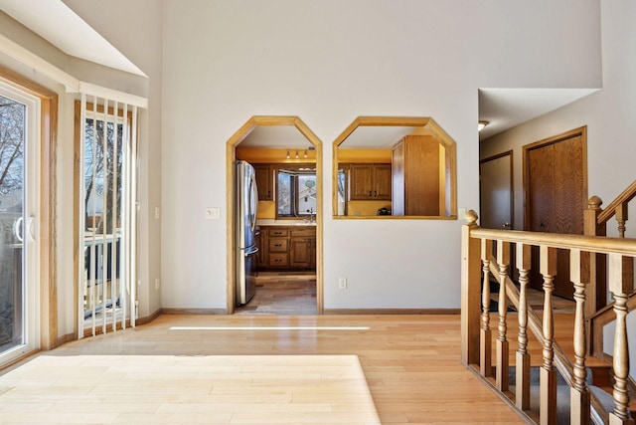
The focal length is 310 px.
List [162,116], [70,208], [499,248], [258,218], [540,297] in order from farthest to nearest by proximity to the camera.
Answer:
[258,218]
[540,297]
[162,116]
[70,208]
[499,248]

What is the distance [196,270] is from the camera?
318cm

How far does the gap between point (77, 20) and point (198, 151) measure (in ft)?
4.42

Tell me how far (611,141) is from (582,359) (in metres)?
3.06

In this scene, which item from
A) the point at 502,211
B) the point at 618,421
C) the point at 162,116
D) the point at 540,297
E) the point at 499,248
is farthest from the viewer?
the point at 502,211

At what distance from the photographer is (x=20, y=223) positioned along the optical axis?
7.27 feet

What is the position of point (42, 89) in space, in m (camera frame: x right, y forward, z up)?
(-2.04, 2.28, 0.91)

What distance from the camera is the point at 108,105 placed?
2.64 meters

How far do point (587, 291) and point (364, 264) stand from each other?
1.88m

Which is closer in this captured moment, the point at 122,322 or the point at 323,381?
the point at 323,381

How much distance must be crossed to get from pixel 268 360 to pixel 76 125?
8.03 feet

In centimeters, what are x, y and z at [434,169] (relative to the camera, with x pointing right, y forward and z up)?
(168, 444, 62)

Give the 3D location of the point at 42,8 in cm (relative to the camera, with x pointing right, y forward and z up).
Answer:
(-172, 192, 127)

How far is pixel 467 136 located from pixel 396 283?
5.54ft

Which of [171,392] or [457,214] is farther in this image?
[457,214]

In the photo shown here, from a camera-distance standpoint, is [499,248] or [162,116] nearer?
[499,248]

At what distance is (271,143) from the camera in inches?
213

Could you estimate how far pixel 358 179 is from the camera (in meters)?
6.13

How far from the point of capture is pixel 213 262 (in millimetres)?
3176

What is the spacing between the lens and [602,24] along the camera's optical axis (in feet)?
10.5

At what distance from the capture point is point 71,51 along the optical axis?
2.46 meters

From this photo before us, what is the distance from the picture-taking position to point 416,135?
4.47 m

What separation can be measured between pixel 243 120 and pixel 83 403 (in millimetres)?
2536
